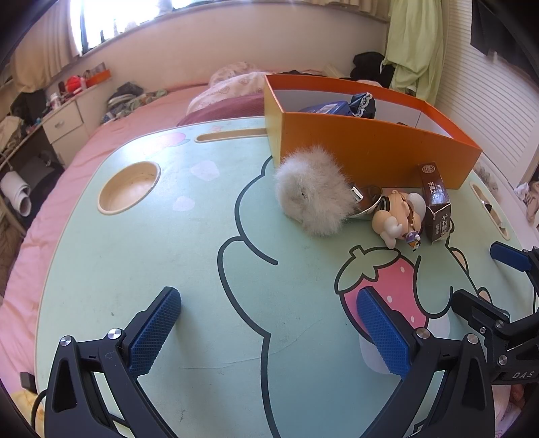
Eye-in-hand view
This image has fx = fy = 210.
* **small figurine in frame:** Yes
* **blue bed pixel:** Not in this picture
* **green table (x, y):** (168,253)
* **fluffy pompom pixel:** (312,199)
